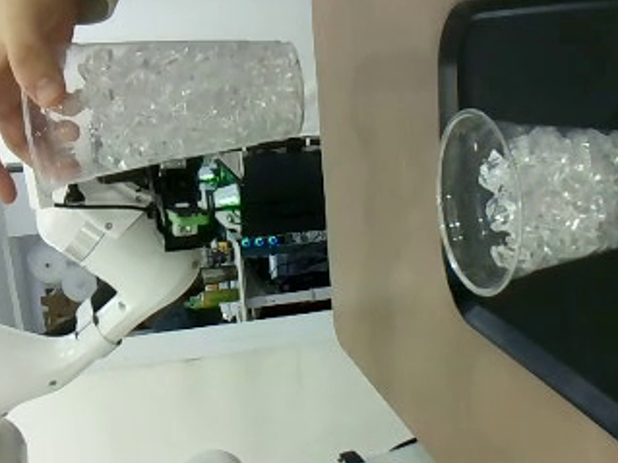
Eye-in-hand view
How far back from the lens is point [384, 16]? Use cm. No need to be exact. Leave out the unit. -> 79
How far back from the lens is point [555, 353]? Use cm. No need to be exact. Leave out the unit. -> 50
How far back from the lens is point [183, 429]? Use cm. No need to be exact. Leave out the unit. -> 120
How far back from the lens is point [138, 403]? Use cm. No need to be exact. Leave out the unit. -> 118
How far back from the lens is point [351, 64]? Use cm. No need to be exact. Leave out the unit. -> 85
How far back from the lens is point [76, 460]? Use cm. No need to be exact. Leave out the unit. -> 117
